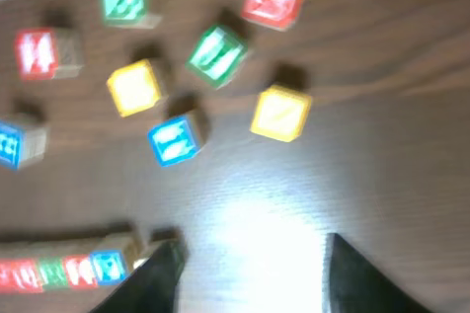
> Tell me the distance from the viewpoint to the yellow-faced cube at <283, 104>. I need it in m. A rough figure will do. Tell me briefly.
From the lens, the yellow-faced cube at <283, 104> is about 0.22 metres away.
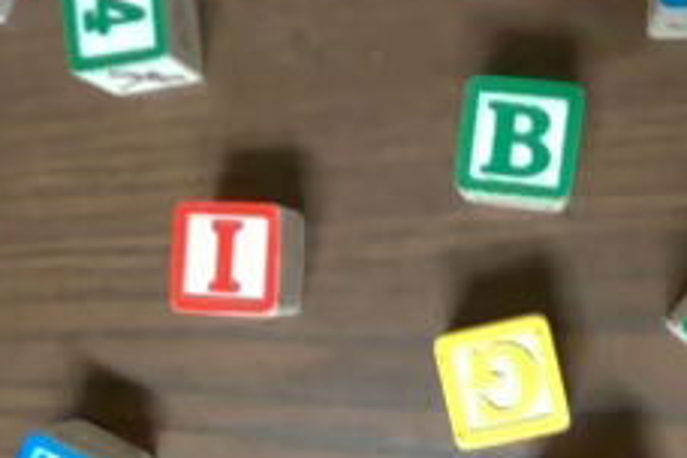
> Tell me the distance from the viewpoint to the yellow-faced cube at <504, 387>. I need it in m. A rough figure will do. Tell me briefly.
From the lens, the yellow-faced cube at <504, 387> is about 0.25 metres away.
